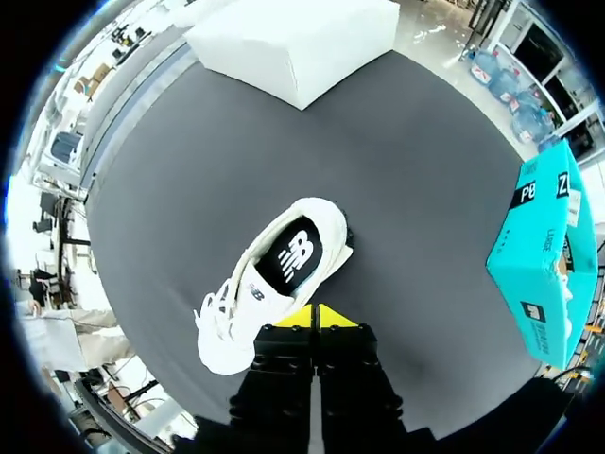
The camera is separated from the black insole at (294, 253) by 0.228 metres.
The real-world distance between the spot at (454, 202) and the spot at (249, 71) is approximately 0.415 metres.
Seen from the camera, the spot at (436, 329) lies at a depth of 0.240 metres.
As far as I can tell, the spot at (454, 202) is 0.255 metres from the camera.
